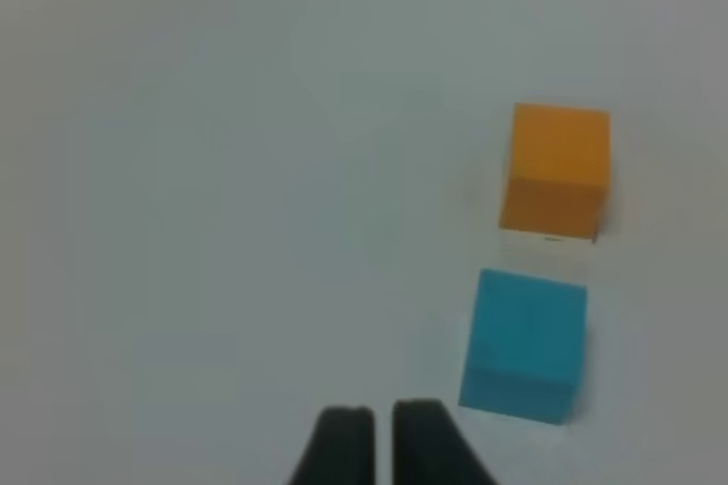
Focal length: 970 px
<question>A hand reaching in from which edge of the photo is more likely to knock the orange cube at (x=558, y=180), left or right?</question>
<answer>right</answer>
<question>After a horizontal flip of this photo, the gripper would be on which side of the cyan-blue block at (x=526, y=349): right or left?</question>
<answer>right</answer>
